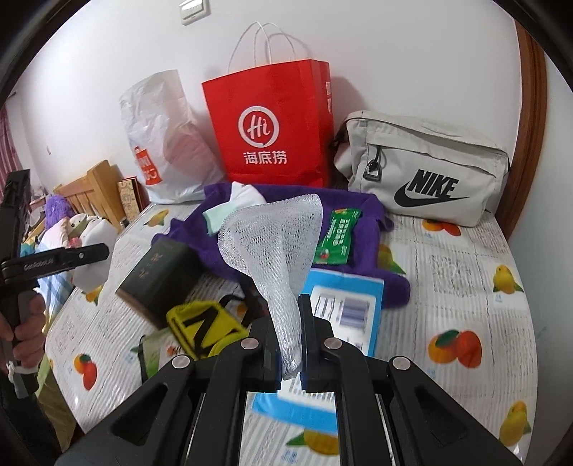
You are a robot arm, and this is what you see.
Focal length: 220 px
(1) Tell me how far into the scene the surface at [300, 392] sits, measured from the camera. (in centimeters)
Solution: approx. 14.6cm
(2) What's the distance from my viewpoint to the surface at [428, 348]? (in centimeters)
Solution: approx. 19.9cm
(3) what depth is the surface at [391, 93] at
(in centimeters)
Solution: approx. 34.5cm
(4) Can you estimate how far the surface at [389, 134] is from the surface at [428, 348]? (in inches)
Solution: approx. 12.7in
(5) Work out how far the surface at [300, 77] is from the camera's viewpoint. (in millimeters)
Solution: approx. 284mm
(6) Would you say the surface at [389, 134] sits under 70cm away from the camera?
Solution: yes
